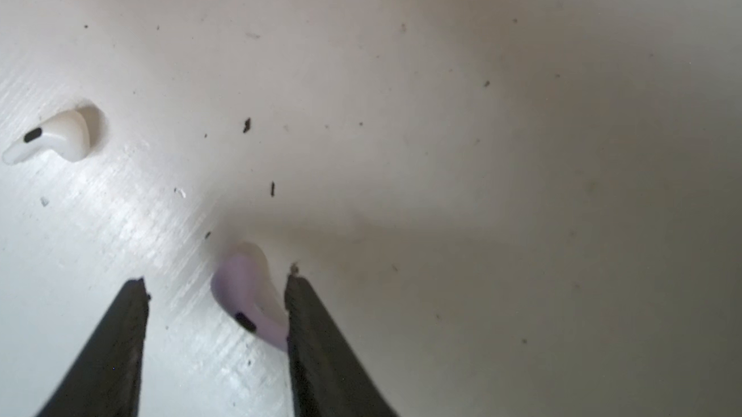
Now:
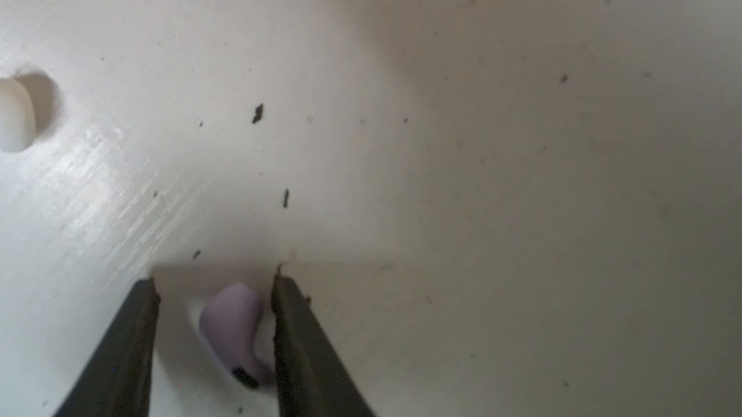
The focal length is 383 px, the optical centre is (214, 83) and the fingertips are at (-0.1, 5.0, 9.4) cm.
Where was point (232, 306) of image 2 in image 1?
[235, 270]
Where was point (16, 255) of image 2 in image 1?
[78, 239]
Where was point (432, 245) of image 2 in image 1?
[392, 221]
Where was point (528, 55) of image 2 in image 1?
[454, 68]
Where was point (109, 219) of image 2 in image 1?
[142, 210]
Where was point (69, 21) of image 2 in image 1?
[110, 68]
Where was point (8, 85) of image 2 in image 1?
[71, 114]
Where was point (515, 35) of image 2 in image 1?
[442, 53]
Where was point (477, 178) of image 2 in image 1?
[423, 166]
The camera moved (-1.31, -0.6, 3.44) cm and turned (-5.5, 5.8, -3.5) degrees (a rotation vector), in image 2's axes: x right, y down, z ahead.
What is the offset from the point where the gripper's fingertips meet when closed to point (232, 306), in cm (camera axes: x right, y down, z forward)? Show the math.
Same point in image 1: (235, 270)
Lens distortion: small
With the camera's turn undone = (235, 270) rotated by (5.5, -5.8, 3.5) degrees = (186, 226)
Disparity in y = 226 - 306 = -80 px
Pixels from centre = 226 - 83 = 143 px
Depth = (focal length × move down - pixels from centre × move ahead) / disparity = (383 × (-0.6) - 143 × 3.44) / (-80) = (-229.8 - 491.92) / (-80) = -721.72 / (-80) = 9.0 cm
Right of the camera ≈ 0.4 cm
Down from the camera ≈ 4.9 cm
From the fingertips = (right, down, depth) - fingertips = (0.4, 4.9, 9.0) - (-0.1, 5.0, 9.4) = (0.5, -0.1, -0.4) cm
Would the fingertips close on that exact spot? yes
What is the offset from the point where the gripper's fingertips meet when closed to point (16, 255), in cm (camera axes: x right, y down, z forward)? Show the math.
Same point in image 1: (78, 239)
Lens distortion: small
With the camera's turn undone = (78, 239) rotated by (5.5, -5.8, 3.5) degrees = (30, 194)
Disparity in y = 194 - 255 = -61 px
Pixels from centre = 194 - 83 = 111 px
Depth = (focal length × move down - pixels from centre × move ahead) / disparity = (383 × (-0.6) - 111 × 3.44) / (-61) = (-229.8 - 381.84) / (-61) = -611.64 / (-61) = 10.0 cm
Right of the camera ≈ -5.2 cm
Down from the camera ≈ 4.2 cm
From the fingertips = (right, down, depth) - fingertips = (-5.2, 4.2, 10.0) - (-0.1, 5.0, 9.4) = (-5.1, -0.8, 0.6) cm
Would the fingertips close on that exact spot? no
